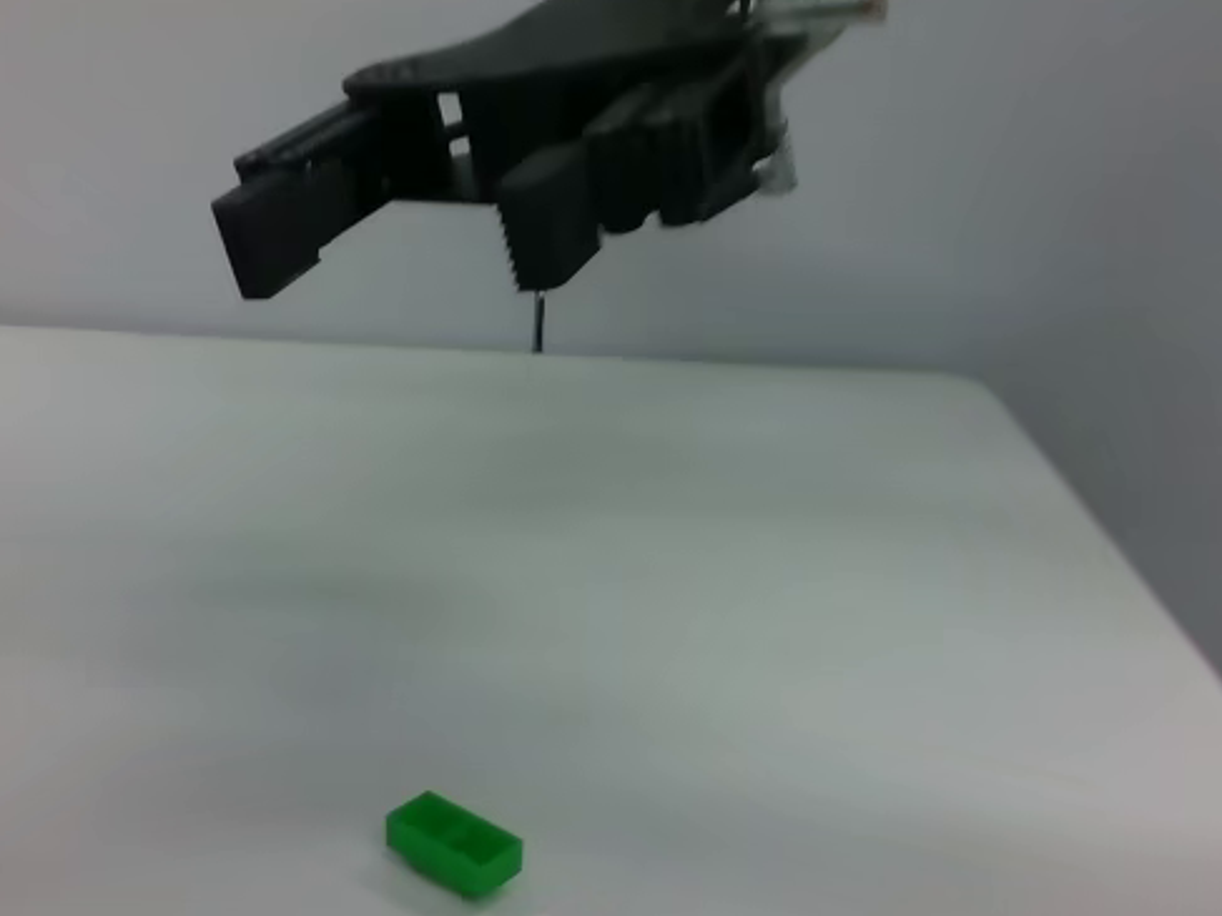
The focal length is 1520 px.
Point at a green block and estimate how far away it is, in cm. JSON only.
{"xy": [465, 852], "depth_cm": 36.0}
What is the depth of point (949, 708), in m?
0.452
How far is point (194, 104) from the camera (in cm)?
74.6
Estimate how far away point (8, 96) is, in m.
0.751
